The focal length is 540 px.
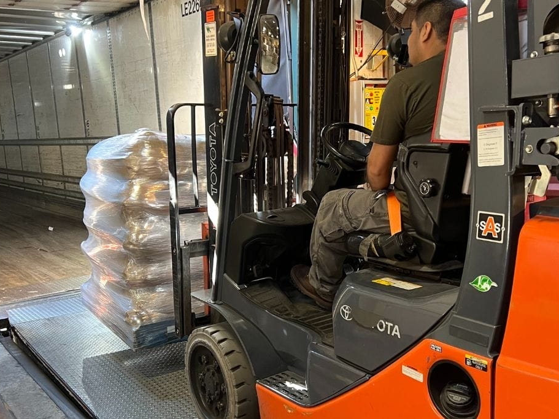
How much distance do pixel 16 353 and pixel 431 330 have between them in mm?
3719

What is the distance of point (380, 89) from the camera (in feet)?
15.8

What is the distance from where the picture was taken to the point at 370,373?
204cm

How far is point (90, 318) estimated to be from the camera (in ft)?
15.6

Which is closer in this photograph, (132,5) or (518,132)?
(518,132)

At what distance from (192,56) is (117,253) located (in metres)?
3.83

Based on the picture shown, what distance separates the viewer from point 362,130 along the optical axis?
2.93 meters

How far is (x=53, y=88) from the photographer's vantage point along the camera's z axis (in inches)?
510

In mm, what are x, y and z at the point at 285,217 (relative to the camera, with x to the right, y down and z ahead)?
(34, 44, 2990)

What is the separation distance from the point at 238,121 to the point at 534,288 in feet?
5.86

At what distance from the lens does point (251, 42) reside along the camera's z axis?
108 inches

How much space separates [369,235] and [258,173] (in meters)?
1.39

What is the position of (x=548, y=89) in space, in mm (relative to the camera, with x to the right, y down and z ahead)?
(706, -316, 1400)

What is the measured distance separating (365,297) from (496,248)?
59 centimetres

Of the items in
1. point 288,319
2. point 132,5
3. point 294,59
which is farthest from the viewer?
point 132,5

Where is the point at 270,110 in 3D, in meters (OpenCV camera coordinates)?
(-0.05, -0.56, 3.07)

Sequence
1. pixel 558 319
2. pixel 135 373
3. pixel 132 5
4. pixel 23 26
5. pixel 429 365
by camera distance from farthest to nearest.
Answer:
pixel 23 26
pixel 132 5
pixel 135 373
pixel 429 365
pixel 558 319

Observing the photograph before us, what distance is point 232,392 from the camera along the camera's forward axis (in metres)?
2.71

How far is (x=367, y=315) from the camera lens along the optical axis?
2.01 metres

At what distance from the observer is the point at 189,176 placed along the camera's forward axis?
4239 mm

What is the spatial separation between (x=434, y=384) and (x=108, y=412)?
2.14 meters

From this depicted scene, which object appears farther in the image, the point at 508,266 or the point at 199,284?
the point at 199,284

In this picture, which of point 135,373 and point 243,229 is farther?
point 135,373
